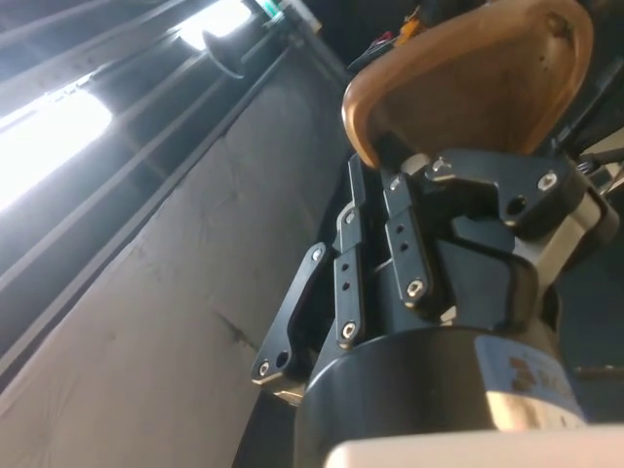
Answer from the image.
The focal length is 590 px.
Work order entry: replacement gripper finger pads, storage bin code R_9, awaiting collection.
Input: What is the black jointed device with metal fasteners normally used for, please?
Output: Gripping and holding objects.
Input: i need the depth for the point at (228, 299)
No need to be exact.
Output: Approx. 8 feet
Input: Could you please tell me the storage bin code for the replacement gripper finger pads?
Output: R_9
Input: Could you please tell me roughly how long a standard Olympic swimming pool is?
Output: A standard Olympic swimming pool is 50 metres long.
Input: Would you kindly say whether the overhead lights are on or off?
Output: The overhead lights are on.
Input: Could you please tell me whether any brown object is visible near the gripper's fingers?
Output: Yes, there is a smooth brown object near the fingers.
